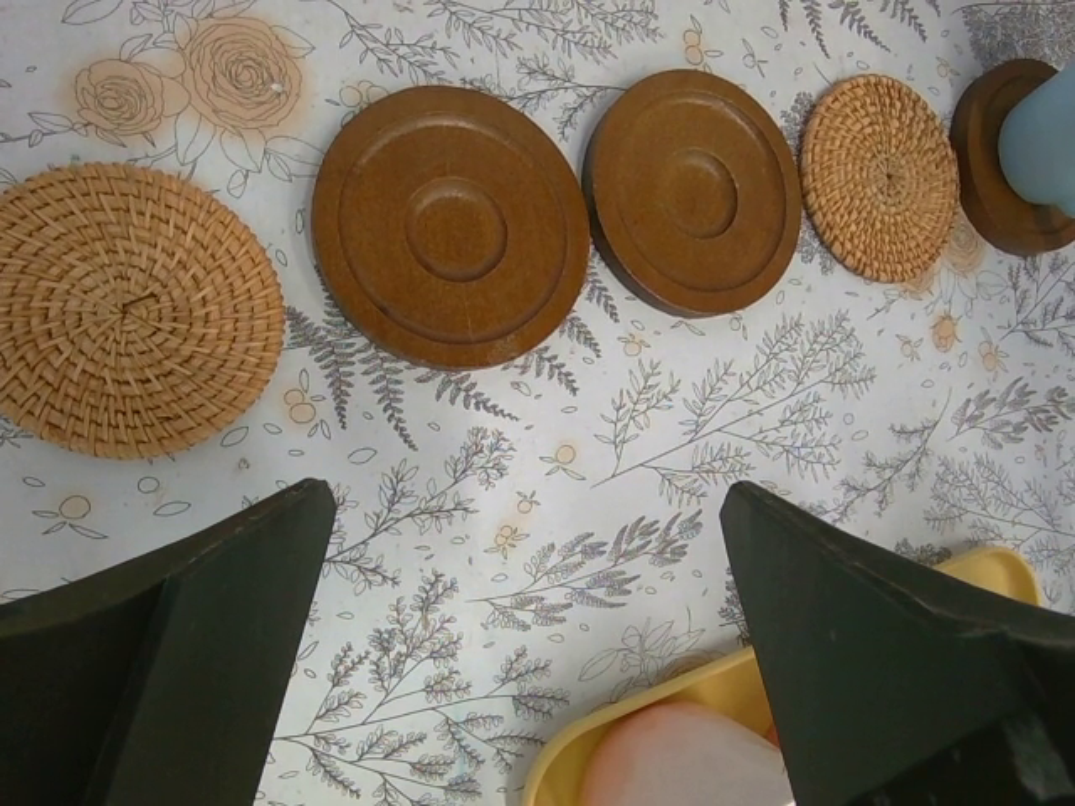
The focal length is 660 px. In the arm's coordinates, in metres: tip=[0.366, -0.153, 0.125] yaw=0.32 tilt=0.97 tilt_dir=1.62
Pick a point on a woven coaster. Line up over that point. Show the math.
Woven coaster: pixel (143, 303)
Where the gripper would land: (424, 472)
Gap right in the image ≈ -0.097 m
Gap up in the image ≈ 0.058 m
Image right, in the arm's axes = (cos(yaw), sin(yaw)) = (cos(0.32), sin(0.32)) = (0.949, 0.315)
Image up, in the arm's axes = (-sin(yaw), cos(yaw)) = (-0.315, 0.949)
Move = gap right × image right + gap up × image up = -0.097 × (0.949, 0.315) + 0.058 × (-0.315, 0.949) = (-0.110, 0.024) m
Goal = tip + move = (0.366, -0.153) + (-0.110, 0.024) = (0.256, -0.129) m
Distance to move = √((-0.110)² + 0.024²) = 0.113 m
Already lined up (within 0.02 m)? 0.113 ≥ 0.02, so no
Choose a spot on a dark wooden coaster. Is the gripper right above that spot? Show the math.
Dark wooden coaster: pixel (454, 239)
Where the gripper would land: (424, 472)
Gap right in the image ≈ 0.008 m
Gap up in the image ≈ 0.091 m
Image right, in the arm's axes = (cos(yaw), sin(yaw)) = (cos(0.32), sin(0.32)) = (0.949, 0.315)
Image up, in the arm's axes = (-sin(yaw), cos(yaw)) = (-0.315, 0.949)
Move = gap right × image right + gap up × image up = 0.008 × (0.949, 0.315) + 0.091 × (-0.315, 0.949) = (-0.021, 0.089) m
Goal = tip + move = (0.366, -0.153) + (-0.021, 0.089) = (0.345, -0.064) m
Distance to move = √((-0.021)² + 0.089²) = 0.091 m
Lined up (within 0.02 m)? 0.091 ≥ 0.02, so no
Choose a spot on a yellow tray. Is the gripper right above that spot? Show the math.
Yellow tray: pixel (726, 684)
Where the gripper would land: (424, 472)
Gap right in the image ≈ 0.138 m
Gap up in the image ≈ -0.097 m
Image right, in the arm's axes = (cos(yaw), sin(yaw)) = (cos(0.32), sin(0.32)) = (0.949, 0.315)
Image up, in the arm's axes = (-sin(yaw), cos(yaw)) = (-0.315, 0.949)
Move = gap right × image right + gap up × image up = 0.138 × (0.949, 0.315) + (-0.097) × (-0.315, 0.949) = (0.162, -0.049) m
Goal = tip + move = (0.366, -0.153) + (0.162, -0.049) = (0.528, -0.202) m
Distance to move = √(0.162² + (-0.049)²) = 0.169 m
Lined up (within 0.02 m)? 0.169 ≥ 0.02, so no
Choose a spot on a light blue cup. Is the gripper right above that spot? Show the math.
Light blue cup: pixel (1038, 126)
Where the gripper would land: (424, 472)
Gap right in the image ≈ 0.306 m
Gap up in the image ≈ 0.176 m
Image right, in the arm's axes = (cos(yaw), sin(yaw)) = (cos(0.32), sin(0.32)) = (0.949, 0.315)
Image up, in the arm's axes = (-sin(yaw), cos(yaw)) = (-0.315, 0.949)
Move = gap right × image right + gap up × image up = 0.306 × (0.949, 0.315) + 0.176 × (-0.315, 0.949) = (0.235, 0.263) m
Goal = tip + move = (0.366, -0.153) + (0.235, 0.263) = (0.601, 0.110) m
Distance to move = √(0.235² + 0.263²) = 0.353 m
Lined up (within 0.02 m)? 0.353 ≥ 0.02, so no
